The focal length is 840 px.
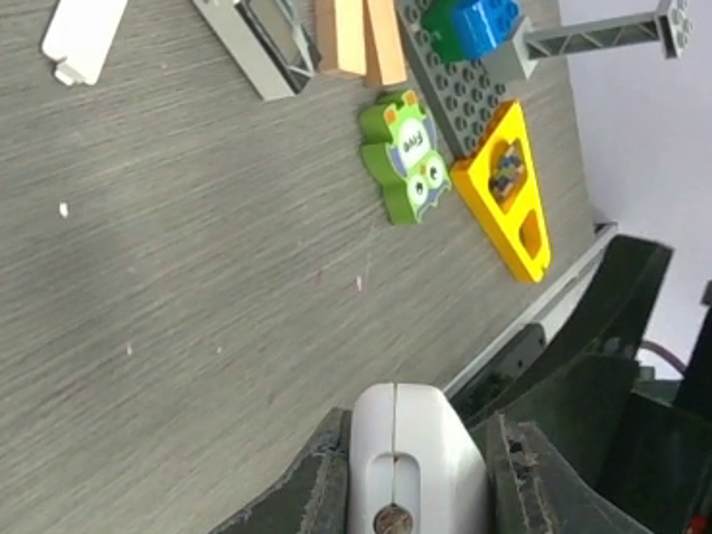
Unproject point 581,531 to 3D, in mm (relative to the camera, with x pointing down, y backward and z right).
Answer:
(28, -86, 24)

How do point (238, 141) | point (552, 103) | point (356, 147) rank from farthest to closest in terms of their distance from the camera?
1. point (552, 103)
2. point (356, 147)
3. point (238, 141)

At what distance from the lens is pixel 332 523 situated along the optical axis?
9.4 cm

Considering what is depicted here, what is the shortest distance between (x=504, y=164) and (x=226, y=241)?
0.838 feet

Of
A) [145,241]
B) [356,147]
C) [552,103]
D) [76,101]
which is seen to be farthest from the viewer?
[552,103]

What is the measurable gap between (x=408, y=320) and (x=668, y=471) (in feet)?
0.91

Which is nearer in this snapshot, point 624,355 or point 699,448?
point 699,448

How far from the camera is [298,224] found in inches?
17.38

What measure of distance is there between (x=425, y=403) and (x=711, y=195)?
2.298 ft

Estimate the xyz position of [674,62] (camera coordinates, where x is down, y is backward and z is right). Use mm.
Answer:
(-179, -712, 278)

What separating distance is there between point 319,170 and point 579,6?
1.310 feet

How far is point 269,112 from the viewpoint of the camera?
42.7 cm

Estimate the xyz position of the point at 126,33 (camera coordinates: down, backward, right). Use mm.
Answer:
(-95, -362, -93)

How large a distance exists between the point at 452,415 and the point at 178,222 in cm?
28.0

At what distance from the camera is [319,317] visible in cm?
45.2

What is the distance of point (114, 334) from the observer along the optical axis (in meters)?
0.35

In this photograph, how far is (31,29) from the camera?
1.078 ft

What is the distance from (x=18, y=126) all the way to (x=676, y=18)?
14.92 inches

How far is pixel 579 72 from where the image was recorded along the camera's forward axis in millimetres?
760

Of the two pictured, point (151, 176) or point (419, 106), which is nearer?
point (151, 176)

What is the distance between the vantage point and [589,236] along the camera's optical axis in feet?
2.51

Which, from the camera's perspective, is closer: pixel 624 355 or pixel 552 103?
pixel 624 355

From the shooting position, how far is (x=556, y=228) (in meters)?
0.70
